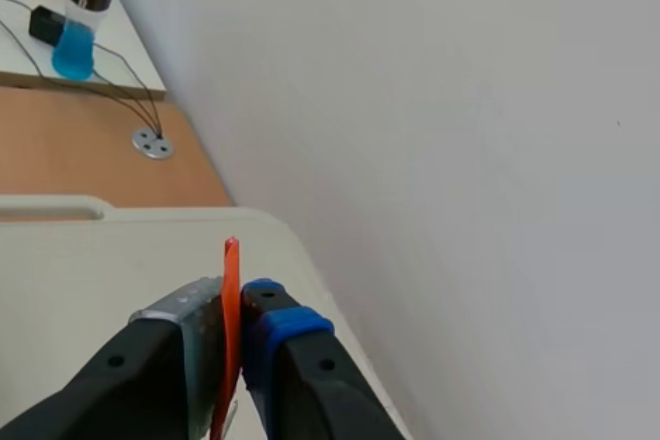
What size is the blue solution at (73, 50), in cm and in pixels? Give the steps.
Real size ≈ 9.2 cm
Edge pixels: (73, 21), (73, 79)
Apparent size = 79 − 21 = 58 px
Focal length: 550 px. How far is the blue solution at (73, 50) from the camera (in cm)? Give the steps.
Depth = focal length × real size / apparent size = 550 × 9.2 / 58 = 87.2 cm
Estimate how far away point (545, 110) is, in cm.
54.2
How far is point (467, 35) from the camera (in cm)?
59.2
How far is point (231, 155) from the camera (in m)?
0.958
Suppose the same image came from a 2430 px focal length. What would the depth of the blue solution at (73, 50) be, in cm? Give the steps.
Depth = focal length × real size / apparent size = 2430 × 9.2 / 58 = 385.4 cm
